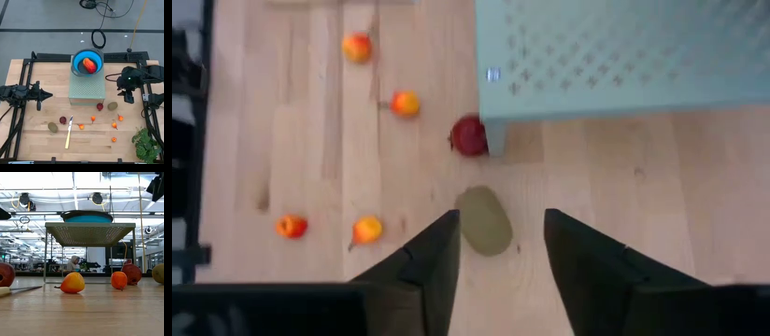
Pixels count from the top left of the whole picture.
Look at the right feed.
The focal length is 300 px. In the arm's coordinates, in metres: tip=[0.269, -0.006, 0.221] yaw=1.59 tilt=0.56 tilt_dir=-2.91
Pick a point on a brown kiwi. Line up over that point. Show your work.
Brown kiwi: pixel (484, 220)
Going straight down, the gripper lands at: (509, 224)
Error right in the image ≈ -0.024 m
Error up in the image ≈ 0.003 m
Image right, in the arm's axes = (cos(yaw), sin(yaw)) = (cos(1.59), sin(1.59)) = (-0.019, 1.000)
Image up, in the arm's axes = (-sin(yaw), cos(yaw)) = (-1.000, -0.019)
Move = error right * image right + error up * image up = -0.024 * (-0.019, 1.000) + 0.003 * (-1.000, -0.019) = (-0.003, -0.024) m
Target = tip + move = (0.269, -0.006) + (-0.003, -0.024) = (0.266, -0.030) m
Length of the move = sqrt((-0.003)^2 + (-0.024)^2) = 0.024 m
Lined up before the move (within 0.02 m)? 0.024 >= 0.02, so no
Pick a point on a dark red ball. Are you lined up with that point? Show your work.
Dark red ball: pixel (470, 136)
Going straight down, the gripper lands at: (509, 224)
Error right in the image ≈ -0.037 m
Error up in the image ≈ 0.089 m
Image right, in the arm's axes = (cos(yaw), sin(yaw)) = (cos(1.59), sin(1.59)) = (-0.019, 1.000)
Image up, in the arm's axes = (-sin(yaw), cos(yaw)) = (-1.000, -0.019)
Move = error right * image right + error up * image up = -0.037 * (-0.019, 1.000) + 0.089 * (-1.000, -0.019) = (-0.088, -0.039) m
Target = tip + move = (0.269, -0.006) + (-0.088, -0.039) = (0.181, -0.045) m
Length of the move = sqrt((-0.088)^2 + (-0.039)^2) = 0.096 m
Lined up (within 0.02 m)? 0.096 >= 0.02, so no
